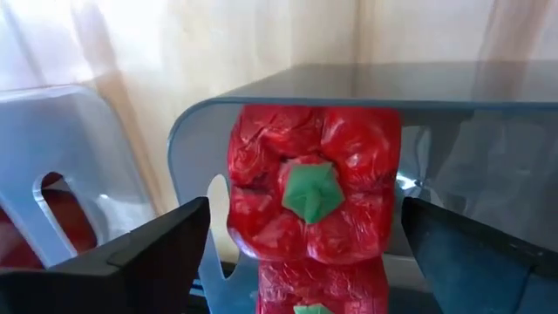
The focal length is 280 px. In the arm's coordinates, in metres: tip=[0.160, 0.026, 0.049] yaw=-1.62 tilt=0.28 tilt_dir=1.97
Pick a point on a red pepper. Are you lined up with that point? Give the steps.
Red pepper: at (309, 194)
Where the gripper would land: (307, 209)
Offset right in the picture ≈ 0.002 m
Offset up in the picture ≈ 0.016 m
Picture right, in the arm's axes = (cos(yaw), sin(yaw)) = (cos(-1.62), sin(-1.62)) = (-0.049, -0.999)
Picture up, in the arm's axes = (-sin(yaw), cos(yaw)) = (0.999, -0.049)
Move = offset right × picture right + offset up × picture up = 0.002 × (-0.049, -0.999) + 0.016 × (0.999, -0.049) = (0.016, -0.003) m
Goal = tip + move = (0.160, 0.026) + (0.016, -0.003) = (0.176, 0.023) m
Distance to move = √(0.016² + (-0.003)²) = 0.016 m
Lined up (within 0.02 m)? 0.016 < 0.02, so yes
